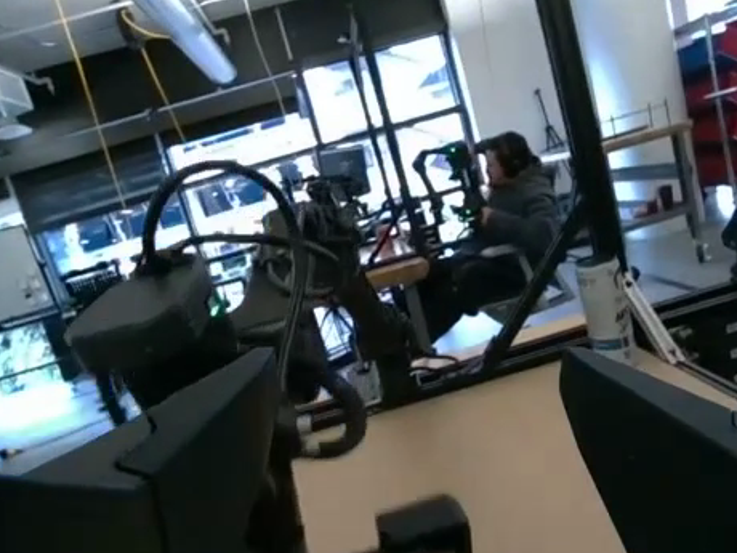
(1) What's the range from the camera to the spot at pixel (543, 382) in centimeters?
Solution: 79 cm
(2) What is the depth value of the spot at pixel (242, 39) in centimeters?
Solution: 403 cm
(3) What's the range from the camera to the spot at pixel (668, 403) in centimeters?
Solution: 8 cm
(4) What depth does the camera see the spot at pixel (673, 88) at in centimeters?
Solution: 405 cm
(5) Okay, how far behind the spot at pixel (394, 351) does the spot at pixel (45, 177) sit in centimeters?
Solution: 339 cm
